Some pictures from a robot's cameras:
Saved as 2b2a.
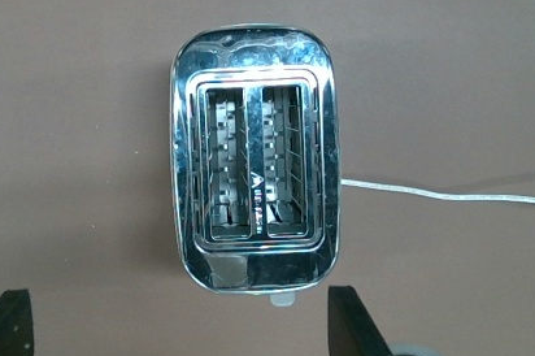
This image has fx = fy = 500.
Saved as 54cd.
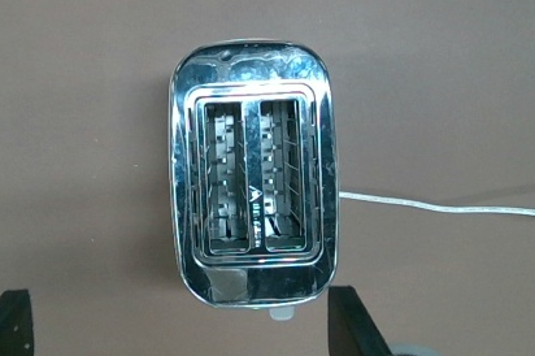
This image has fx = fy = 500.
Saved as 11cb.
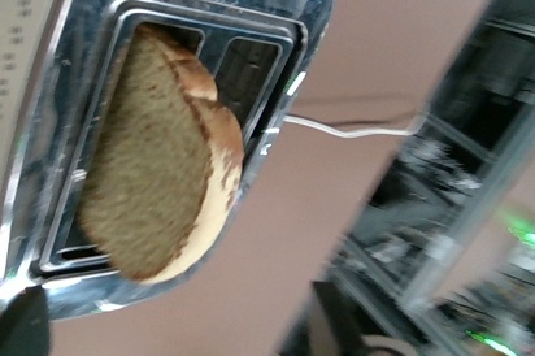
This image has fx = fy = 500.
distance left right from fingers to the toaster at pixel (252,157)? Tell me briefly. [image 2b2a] Best guess: 4.9 cm right.
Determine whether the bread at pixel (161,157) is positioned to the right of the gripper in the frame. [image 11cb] No.
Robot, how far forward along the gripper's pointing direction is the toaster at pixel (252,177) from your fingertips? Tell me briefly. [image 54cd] The toaster at pixel (252,177): 29.5 cm.
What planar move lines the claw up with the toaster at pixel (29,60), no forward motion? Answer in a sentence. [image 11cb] Move 6.3 cm left and 7.6 cm up.
